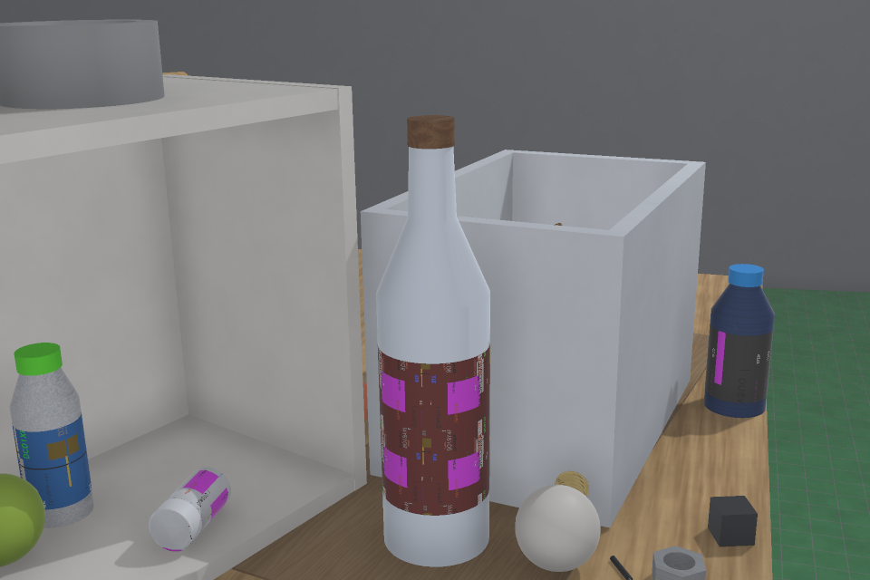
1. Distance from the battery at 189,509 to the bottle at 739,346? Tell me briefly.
I get 0.497 m.
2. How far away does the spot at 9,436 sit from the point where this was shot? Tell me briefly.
It's 0.729 m away.
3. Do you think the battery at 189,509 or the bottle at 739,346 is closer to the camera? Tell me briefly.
The battery is in front.
